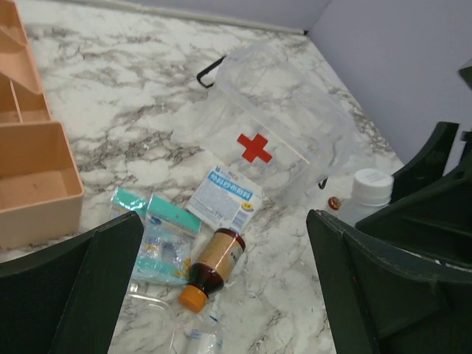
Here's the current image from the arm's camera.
Query: Would pushing the white bottle at pixel <364, 192> away from the sachet at pixel <223, 199> send it rightward in this image?
Result: yes
Query: Rebuilding this photo as paper cutout layers, should the red cross at pixel <254, 147> be placed in front of the white bottle at pixel <364, 192>?
Result: no
Query: Should I advise someone starting from the sachet at pixel <223, 199> to search to the right in the image for the white bottle at pixel <364, 192>?
Result: yes
Query: If the gripper traveled in a straight line from the camera to each object, which trip would be longer, the white bottle at pixel <364, 192> or the sachet at pixel <223, 199>?
Result: the sachet
Query: If the photo were rotated 90 degrees clockwise, which would be further left: the brown bottle at pixel <214, 265> or the sachet at pixel <223, 199>?
Result: the brown bottle
